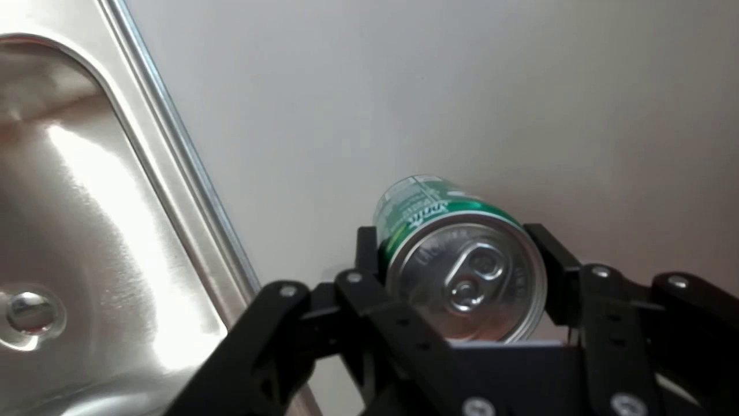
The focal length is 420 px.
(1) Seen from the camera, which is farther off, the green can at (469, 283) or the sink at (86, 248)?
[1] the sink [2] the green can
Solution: [1] the sink
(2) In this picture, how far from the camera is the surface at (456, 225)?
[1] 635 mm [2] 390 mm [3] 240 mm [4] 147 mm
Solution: [4] 147 mm
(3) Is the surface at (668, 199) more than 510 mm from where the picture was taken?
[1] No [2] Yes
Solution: [1] No
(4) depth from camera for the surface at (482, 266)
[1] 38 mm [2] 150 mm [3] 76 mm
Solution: [2] 150 mm
